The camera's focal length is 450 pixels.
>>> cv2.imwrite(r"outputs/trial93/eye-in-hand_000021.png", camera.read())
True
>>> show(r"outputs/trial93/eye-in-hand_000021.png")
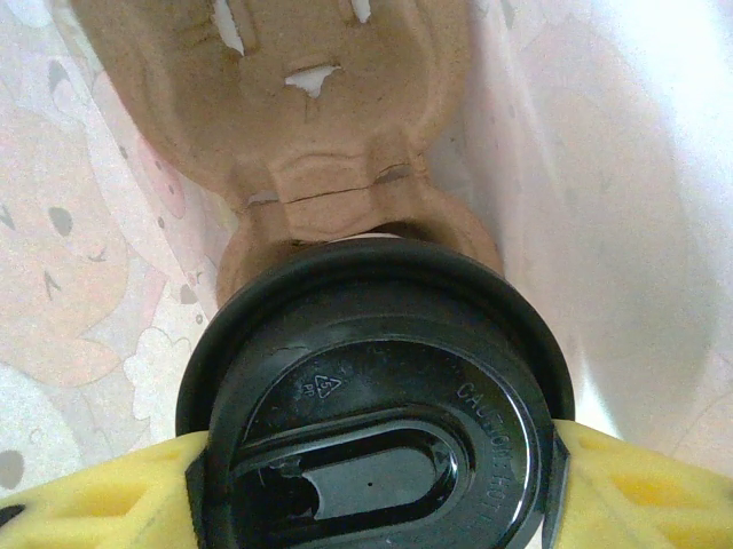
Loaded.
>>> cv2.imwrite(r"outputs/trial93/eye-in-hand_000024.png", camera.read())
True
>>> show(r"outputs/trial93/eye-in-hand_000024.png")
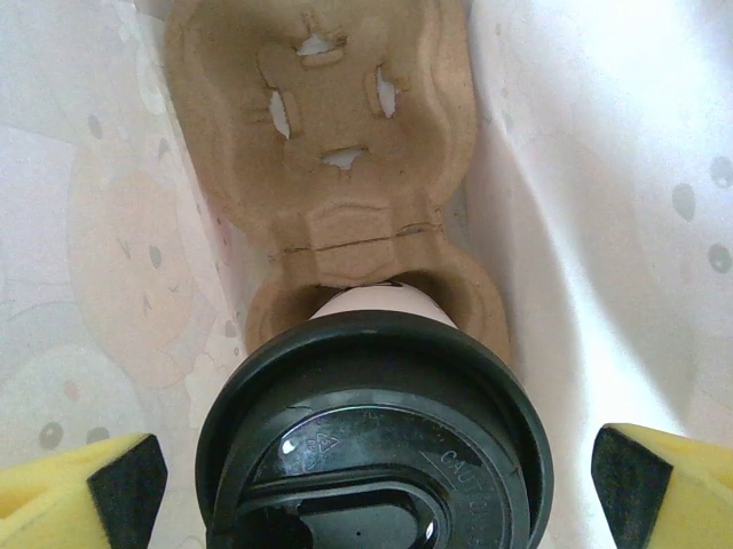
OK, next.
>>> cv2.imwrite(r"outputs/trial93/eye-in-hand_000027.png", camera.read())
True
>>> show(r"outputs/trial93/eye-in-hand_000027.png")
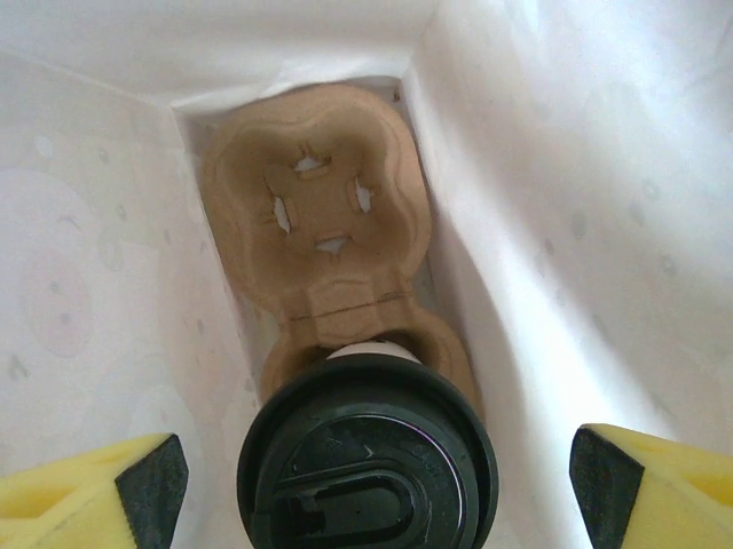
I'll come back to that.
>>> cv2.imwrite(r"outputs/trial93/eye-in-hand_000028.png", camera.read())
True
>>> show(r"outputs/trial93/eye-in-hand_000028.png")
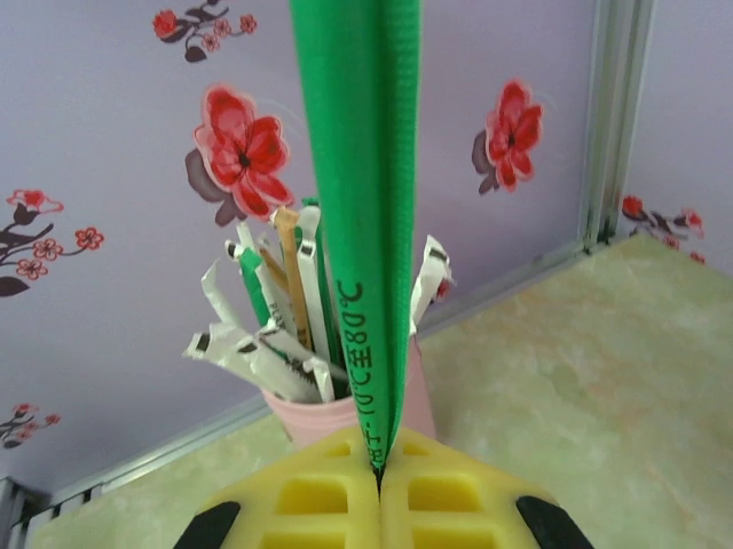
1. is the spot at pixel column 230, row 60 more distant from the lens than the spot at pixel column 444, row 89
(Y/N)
N.
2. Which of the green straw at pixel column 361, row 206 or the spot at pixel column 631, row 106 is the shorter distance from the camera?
The green straw at pixel column 361, row 206.
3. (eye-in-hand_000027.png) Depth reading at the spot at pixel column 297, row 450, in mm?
~139 mm.
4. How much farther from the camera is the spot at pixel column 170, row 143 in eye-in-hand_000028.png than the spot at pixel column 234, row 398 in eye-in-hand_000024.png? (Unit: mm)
250 mm.
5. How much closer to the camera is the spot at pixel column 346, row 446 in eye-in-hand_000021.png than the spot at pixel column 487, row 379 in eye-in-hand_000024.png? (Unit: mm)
21 mm.
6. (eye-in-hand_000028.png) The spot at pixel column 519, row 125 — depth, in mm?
~463 mm.
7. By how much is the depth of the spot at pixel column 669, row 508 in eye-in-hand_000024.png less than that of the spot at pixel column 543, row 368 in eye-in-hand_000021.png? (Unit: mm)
24 mm.
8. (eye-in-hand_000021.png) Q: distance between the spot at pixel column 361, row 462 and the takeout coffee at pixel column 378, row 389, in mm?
~15 mm.
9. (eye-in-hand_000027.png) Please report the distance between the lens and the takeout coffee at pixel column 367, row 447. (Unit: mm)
~139 mm.
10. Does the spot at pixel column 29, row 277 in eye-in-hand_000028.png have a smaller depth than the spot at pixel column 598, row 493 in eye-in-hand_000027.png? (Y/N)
N.
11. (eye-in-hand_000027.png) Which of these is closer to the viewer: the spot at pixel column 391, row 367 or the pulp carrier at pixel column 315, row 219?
The spot at pixel column 391, row 367.
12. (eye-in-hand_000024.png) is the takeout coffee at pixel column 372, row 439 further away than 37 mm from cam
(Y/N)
Y.
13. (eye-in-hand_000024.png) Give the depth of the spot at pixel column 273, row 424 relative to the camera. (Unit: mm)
~87 mm.
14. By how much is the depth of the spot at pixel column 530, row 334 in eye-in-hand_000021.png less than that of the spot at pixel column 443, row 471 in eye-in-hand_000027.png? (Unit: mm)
47 mm.
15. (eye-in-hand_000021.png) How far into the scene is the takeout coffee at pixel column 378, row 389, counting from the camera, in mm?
~78 mm.
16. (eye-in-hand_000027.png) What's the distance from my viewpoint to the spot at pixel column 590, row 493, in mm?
~86 mm.
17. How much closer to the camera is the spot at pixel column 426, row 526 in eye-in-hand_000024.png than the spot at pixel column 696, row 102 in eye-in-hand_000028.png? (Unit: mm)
313 mm.
